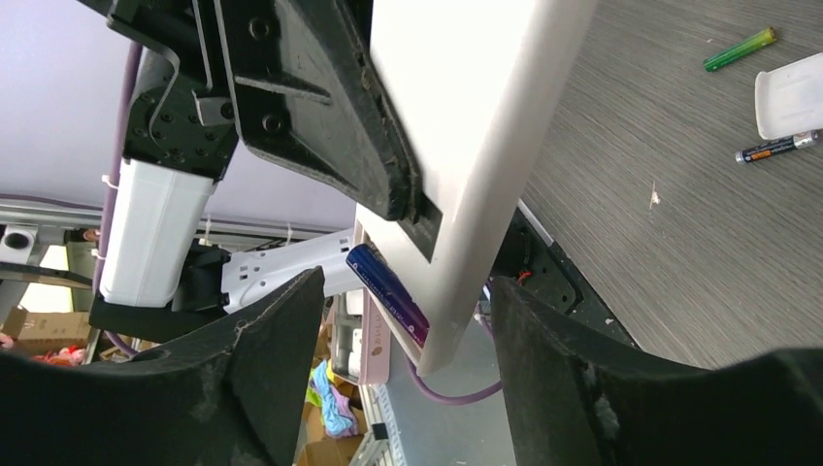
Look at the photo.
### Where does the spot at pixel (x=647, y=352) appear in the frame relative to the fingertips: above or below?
In the frame, the spot at pixel (x=647, y=352) is below the fingertips.

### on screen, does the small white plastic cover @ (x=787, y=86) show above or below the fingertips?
In the image, the small white plastic cover @ (x=787, y=86) is above the fingertips.

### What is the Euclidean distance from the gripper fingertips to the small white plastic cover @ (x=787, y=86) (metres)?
The fingertips are 0.302 m from the small white plastic cover @ (x=787, y=86).

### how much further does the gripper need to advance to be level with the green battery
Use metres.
Close to 0.204 m.

